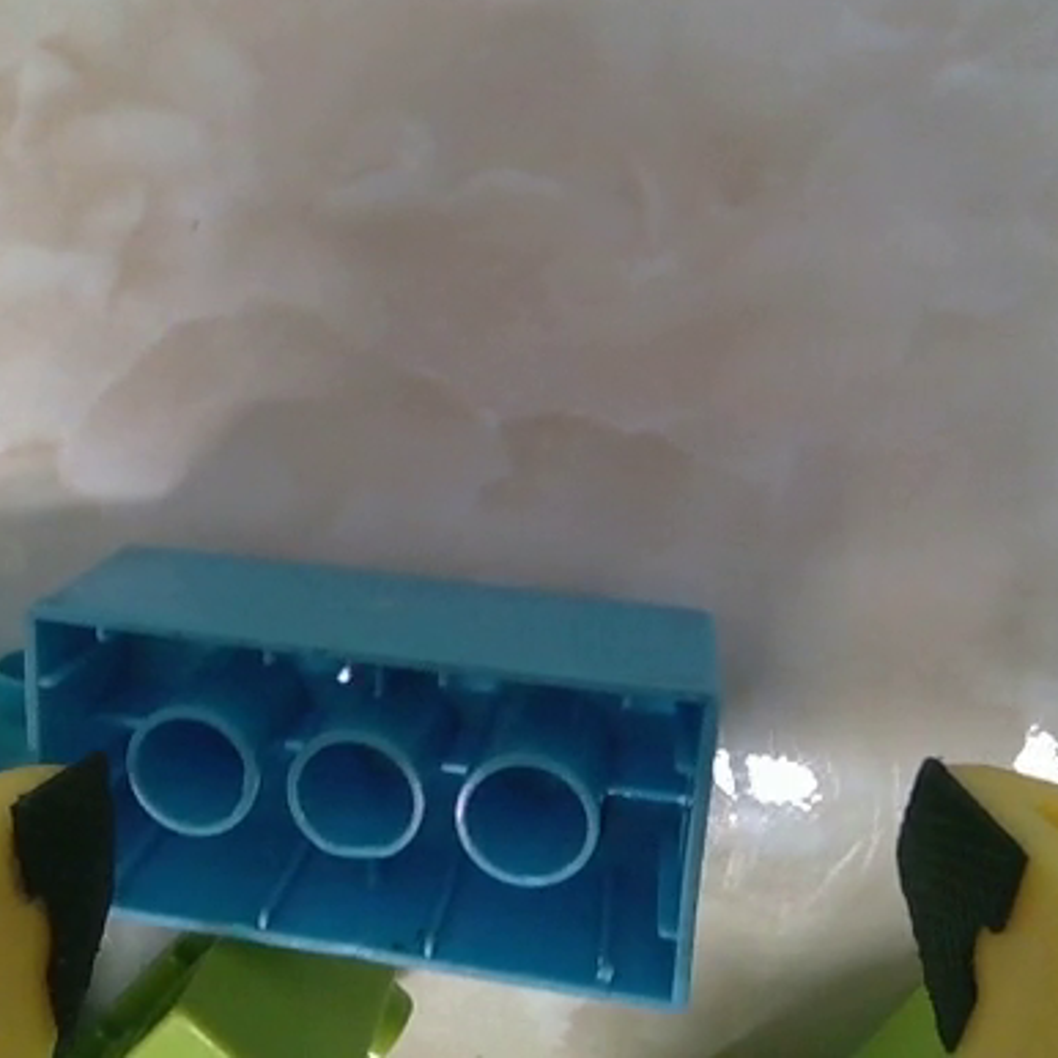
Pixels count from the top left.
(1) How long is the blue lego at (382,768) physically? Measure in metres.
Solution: 0.063 m
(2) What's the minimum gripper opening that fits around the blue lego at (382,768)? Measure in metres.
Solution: 0.036 m
